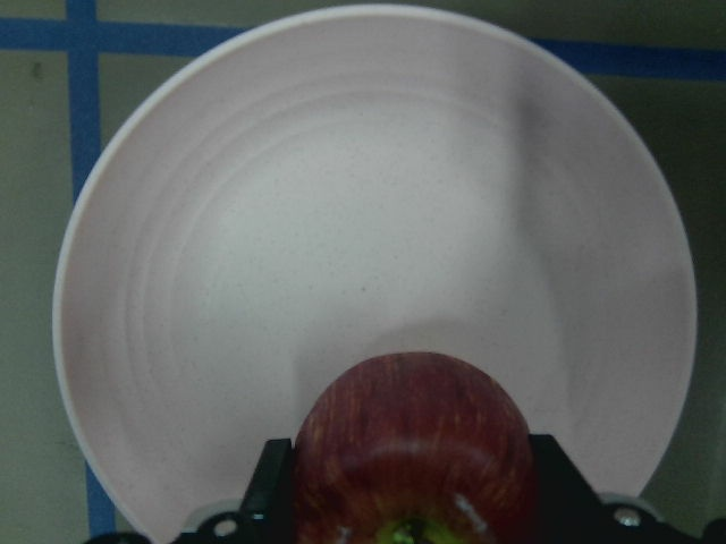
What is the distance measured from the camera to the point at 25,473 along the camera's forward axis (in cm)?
19.8

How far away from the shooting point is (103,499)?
0.656 ft

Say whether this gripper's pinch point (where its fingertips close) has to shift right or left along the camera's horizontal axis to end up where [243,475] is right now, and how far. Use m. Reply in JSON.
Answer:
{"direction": "left", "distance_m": 0.057}

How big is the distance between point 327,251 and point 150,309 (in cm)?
6.4

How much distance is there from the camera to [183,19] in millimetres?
173

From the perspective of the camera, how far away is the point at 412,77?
163 millimetres

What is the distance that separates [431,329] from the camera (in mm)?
187

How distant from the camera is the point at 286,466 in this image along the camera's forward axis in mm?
141

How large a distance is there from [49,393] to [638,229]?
21.3 cm

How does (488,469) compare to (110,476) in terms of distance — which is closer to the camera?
(488,469)

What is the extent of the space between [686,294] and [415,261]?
0.280 feet

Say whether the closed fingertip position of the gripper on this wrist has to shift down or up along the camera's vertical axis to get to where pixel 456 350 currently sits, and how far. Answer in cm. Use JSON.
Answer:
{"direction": "up", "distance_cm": 3.0}

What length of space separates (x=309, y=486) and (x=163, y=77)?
13.8 cm

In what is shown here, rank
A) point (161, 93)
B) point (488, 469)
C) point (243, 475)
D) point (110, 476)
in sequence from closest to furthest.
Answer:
point (488, 469), point (161, 93), point (110, 476), point (243, 475)

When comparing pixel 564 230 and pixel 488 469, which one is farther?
pixel 564 230

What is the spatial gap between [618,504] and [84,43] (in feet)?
0.68

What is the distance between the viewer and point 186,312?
182mm

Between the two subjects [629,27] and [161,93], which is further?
[629,27]

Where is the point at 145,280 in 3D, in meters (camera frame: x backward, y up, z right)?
(-0.177, -0.003, -0.075)

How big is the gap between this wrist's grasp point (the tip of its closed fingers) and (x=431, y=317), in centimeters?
5.0

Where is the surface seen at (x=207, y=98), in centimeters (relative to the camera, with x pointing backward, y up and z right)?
(-15.6, 5.2, -4.8)

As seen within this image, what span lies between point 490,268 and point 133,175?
120 mm

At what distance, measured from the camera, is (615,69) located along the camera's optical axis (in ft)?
0.58

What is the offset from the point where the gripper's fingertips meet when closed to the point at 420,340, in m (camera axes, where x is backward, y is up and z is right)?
(-0.027, 0.034, 0.007)

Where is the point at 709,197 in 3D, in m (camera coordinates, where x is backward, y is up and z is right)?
(-0.185, 0.026, 0.121)

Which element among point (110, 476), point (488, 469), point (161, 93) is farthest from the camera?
point (110, 476)

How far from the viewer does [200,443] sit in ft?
0.62
